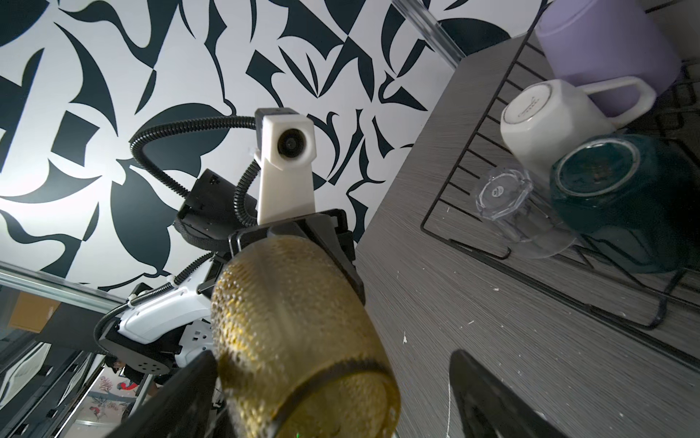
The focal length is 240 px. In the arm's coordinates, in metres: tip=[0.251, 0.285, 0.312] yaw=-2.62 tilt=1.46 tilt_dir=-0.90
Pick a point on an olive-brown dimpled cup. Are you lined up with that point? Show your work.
Olive-brown dimpled cup: pixel (307, 376)
Where the gripper would land if lowered vertically: below the picture
Gap right in the picture ≈ 0.009 m
Gap up in the picture ≈ -0.012 m (measured parallel to the ground, though from here the point appears above the landing spot)
Picture right, in the arm's axes = (cos(yaw), sin(yaw)) = (cos(-2.62), sin(-2.62)) = (-0.867, -0.498)
Picture up, in the arm's axes = (-sin(yaw), cos(yaw)) = (0.498, -0.867)
Move = gap right * picture right + gap up * picture up = 0.009 * (-0.867, -0.498) + (-0.012) * (0.498, -0.867) = (-0.014, 0.006) m
Goal = tip + move = (0.251, 0.285) + (-0.014, 0.006) = (0.237, 0.291) m
Distance to move = sqrt((-0.014)^2 + 0.006^2) = 0.015 m
Lined up (within 0.02 m)? 0.015 < 0.02, so yes
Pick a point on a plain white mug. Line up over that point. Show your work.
Plain white mug: pixel (550, 119)
Where the gripper would land if lowered vertically: below the picture
Gap right in the picture ≈ 0.142 m
Gap up in the picture ≈ 0.202 m
Picture right, in the arm's axes = (cos(yaw), sin(yaw)) = (cos(-2.62), sin(-2.62)) = (-0.867, -0.498)
Picture up, in the arm's axes = (-sin(yaw), cos(yaw)) = (0.498, -0.867)
Move = gap right * picture right + gap up * picture up = 0.142 * (-0.867, -0.498) + 0.202 * (0.498, -0.867) = (-0.023, -0.246) m
Goal = tip + move = (0.251, 0.285) + (-0.023, -0.246) = (0.228, 0.039) m
Distance to move = sqrt((-0.023)^2 + (-0.246)^2) = 0.247 m
Lined up to begin with (within 0.02 m)? 0.247 >= 0.02, so no
